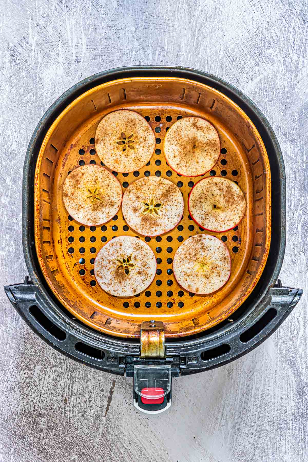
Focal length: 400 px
the brass colored metal clip located at x=152, y=339 depth estimate: 35.0 cm
max dimension of the brass colored metal clip located at x=152, y=339: 3.2 cm
the ventilation slot on basket rim located at x=258, y=326 longest visible dimension: 4.2 cm
